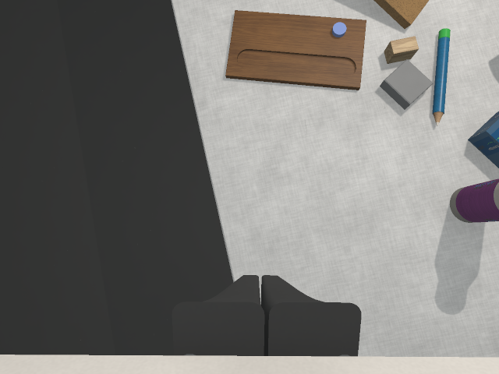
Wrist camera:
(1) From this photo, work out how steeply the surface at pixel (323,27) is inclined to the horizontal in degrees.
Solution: 0 deg
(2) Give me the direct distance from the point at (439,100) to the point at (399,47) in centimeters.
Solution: 9 cm
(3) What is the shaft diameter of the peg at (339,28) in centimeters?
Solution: 2 cm
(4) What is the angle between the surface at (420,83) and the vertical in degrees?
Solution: 90 deg
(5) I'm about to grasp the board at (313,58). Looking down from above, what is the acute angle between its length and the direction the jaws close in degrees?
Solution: 7 deg
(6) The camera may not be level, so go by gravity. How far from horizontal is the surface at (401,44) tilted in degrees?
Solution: 0 deg
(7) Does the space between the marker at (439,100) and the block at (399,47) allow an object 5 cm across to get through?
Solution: no
